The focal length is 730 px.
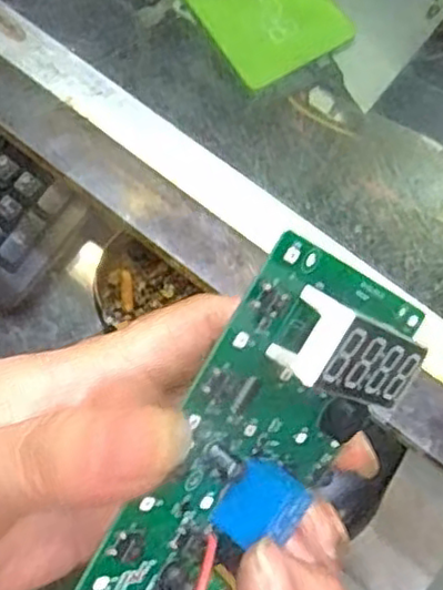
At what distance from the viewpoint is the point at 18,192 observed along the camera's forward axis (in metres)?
0.439

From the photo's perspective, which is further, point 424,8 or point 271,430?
point 424,8

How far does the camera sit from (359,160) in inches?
13.87

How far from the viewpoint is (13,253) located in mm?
436

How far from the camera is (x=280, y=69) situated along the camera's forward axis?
38.7cm

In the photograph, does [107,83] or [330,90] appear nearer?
[107,83]

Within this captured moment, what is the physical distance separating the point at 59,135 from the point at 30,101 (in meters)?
0.023

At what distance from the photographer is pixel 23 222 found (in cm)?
43.6

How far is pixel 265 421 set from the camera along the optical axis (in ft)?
0.631

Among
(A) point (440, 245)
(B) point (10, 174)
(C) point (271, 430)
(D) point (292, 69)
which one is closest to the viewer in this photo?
(C) point (271, 430)

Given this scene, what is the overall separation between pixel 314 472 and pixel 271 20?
262 mm

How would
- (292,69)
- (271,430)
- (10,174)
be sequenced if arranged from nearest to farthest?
(271,430) < (292,69) < (10,174)

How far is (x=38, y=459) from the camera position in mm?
160

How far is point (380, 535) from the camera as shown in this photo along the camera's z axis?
16.82 inches

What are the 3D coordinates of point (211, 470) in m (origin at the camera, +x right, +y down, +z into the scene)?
(-0.003, 0.044, 0.184)

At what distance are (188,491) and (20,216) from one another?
0.976 feet

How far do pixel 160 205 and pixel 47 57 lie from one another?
0.321ft

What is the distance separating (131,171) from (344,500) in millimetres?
214

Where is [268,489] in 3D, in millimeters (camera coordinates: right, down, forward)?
(12, 51, 195)

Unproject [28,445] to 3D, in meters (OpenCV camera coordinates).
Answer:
(-0.044, 0.034, 0.162)

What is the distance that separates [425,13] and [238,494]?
324 mm

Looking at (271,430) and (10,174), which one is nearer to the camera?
(271,430)

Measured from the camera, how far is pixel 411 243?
1.116ft
